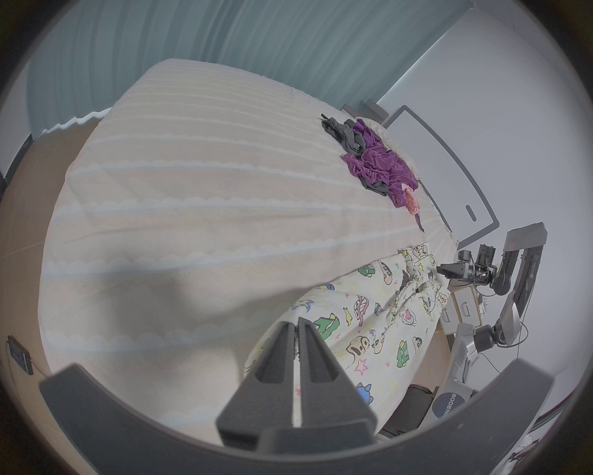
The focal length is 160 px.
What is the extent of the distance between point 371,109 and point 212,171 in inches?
81.91

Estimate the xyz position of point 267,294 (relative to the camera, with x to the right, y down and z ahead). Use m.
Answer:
(-0.032, 0.066, 0.178)

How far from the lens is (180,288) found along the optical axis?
5.38 inches

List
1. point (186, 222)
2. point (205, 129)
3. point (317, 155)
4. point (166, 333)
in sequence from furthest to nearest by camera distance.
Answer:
point (317, 155)
point (205, 129)
point (186, 222)
point (166, 333)

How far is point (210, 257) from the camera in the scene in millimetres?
167

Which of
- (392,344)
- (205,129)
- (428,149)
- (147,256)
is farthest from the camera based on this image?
(428,149)

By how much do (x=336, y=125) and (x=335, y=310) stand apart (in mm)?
705

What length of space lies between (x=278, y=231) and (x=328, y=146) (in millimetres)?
409

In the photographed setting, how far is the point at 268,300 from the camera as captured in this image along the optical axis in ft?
0.58

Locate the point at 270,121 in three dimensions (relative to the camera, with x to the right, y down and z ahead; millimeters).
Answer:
(-70, -327, 388)

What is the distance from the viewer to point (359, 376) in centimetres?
15.6

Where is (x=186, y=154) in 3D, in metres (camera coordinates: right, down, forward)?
(-0.175, -0.134, 0.211)

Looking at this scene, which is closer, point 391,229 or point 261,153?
point 261,153

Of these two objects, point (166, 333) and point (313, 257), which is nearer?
point (166, 333)

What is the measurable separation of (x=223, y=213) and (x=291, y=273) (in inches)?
4.68

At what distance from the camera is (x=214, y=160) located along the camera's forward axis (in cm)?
23.1

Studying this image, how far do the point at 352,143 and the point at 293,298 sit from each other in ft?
1.89

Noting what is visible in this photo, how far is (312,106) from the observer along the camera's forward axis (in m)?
0.71

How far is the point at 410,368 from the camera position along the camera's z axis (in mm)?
213

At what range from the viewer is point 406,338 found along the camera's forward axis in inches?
8.86

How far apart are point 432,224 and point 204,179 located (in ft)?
3.71

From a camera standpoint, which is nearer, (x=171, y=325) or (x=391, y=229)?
(x=171, y=325)

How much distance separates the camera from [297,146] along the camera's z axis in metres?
0.38
